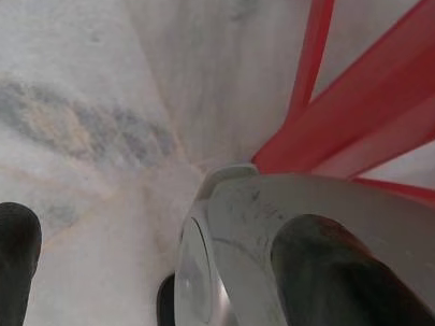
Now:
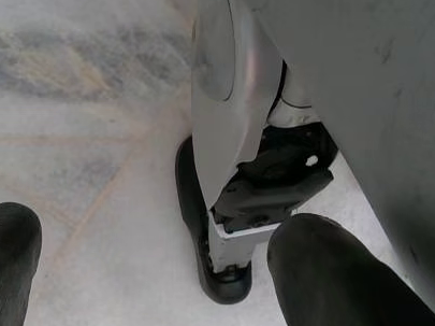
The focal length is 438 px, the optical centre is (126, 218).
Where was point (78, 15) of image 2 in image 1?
[87, 89]
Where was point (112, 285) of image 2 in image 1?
[36, 322]
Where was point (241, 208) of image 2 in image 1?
moved
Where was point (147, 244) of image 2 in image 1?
[80, 294]
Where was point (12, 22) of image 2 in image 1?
[33, 77]
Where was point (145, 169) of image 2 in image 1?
[100, 227]
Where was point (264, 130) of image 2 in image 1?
moved
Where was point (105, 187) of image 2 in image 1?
[61, 232]
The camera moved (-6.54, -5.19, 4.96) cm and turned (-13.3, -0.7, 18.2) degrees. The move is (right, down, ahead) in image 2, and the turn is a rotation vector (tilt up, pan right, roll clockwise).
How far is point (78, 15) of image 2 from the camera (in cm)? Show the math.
Match in image 1: (87, 89)
Lens distortion: small
Corrected for the turn = (87, 89) rotated by (13.3, 0.7, -18.2) degrees = (30, -9)
Disparity in x = 30 - 78 = -48 px
Pixels from centre = 30 - 126 = -96 px
Depth = (focal length × move right - pixels from centre × move ahead) / disparity = (438 × (-6.54) - (-96) × 4.96) / (-48) = (-2864.52 - (-476.16)) / (-48) = -2388.36 / (-48) = 49.8 cm
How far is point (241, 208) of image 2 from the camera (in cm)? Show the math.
Match in image 1: it moved, so can't triangulate
Depth by eye ≈ 30.5 cm
